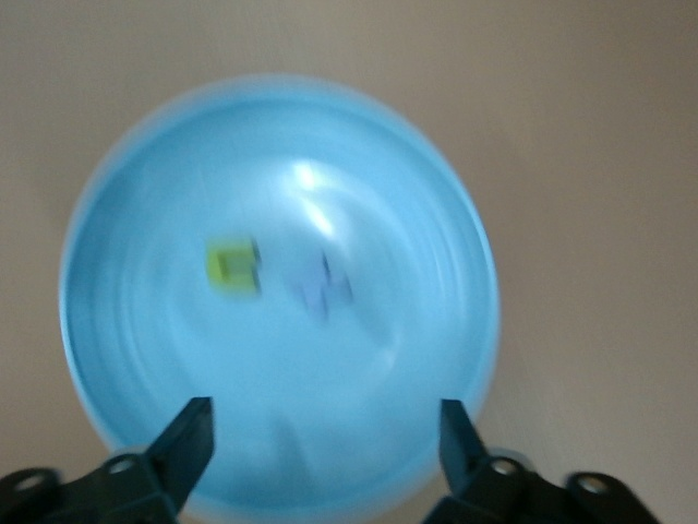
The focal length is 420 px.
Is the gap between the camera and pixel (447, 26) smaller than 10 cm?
No
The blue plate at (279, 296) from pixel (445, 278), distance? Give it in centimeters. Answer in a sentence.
It's about 8.0 cm.
